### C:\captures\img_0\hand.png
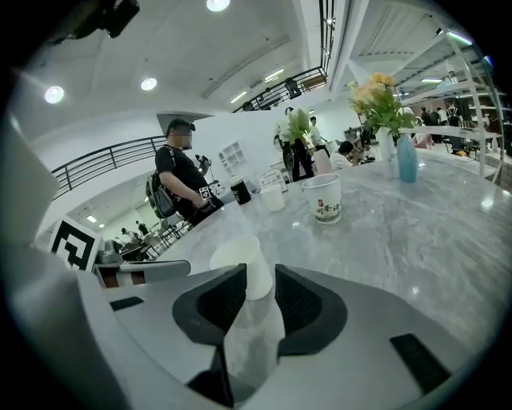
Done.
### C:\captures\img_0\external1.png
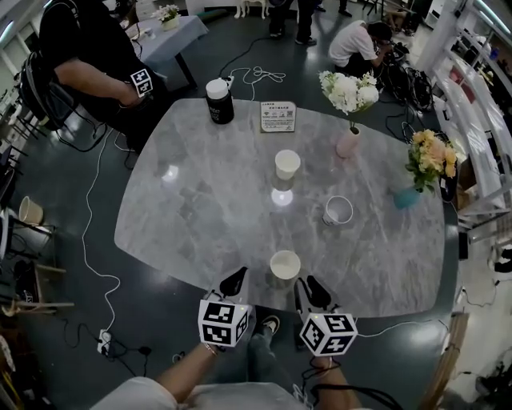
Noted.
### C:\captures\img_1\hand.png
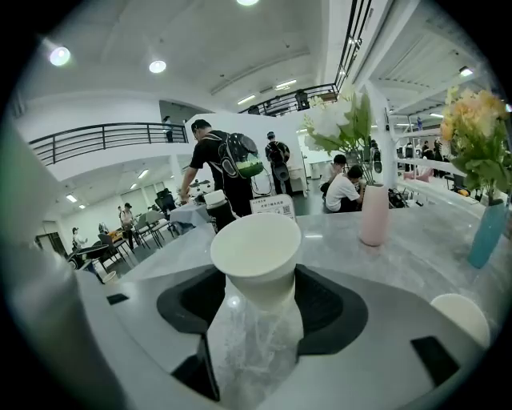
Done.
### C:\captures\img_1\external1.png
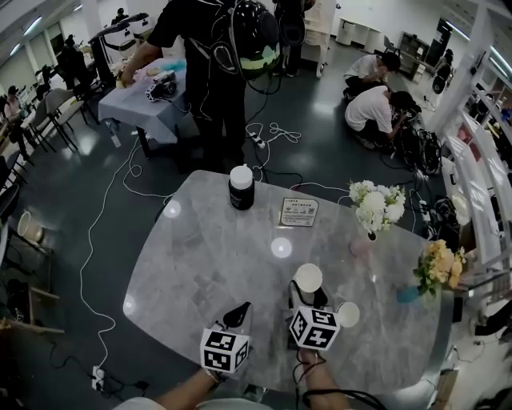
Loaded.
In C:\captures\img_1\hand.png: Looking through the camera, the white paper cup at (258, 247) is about 8 cm away.
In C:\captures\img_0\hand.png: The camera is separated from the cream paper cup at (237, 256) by 15 cm.
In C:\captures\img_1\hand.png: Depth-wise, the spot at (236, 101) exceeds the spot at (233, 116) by 167 cm.
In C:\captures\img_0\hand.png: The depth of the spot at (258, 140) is 333 cm.
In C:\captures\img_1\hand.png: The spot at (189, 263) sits 29 cm from the camera.
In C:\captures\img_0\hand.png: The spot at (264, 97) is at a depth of 384 cm.
